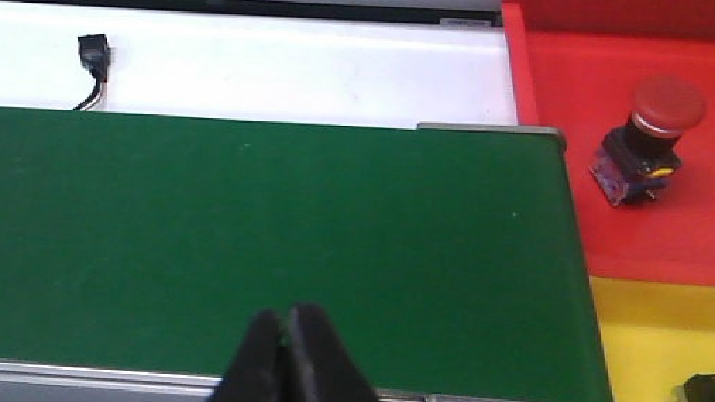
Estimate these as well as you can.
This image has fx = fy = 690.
(1) Which way should I slide the crop box to centre the yellow tray @ (664, 330), left or right?
Solution: Right
(2) Moving sideways at a steady speed, the yellow tray @ (664, 330) would exit the picture slowest by heading which way, right or left?
Solution: Left
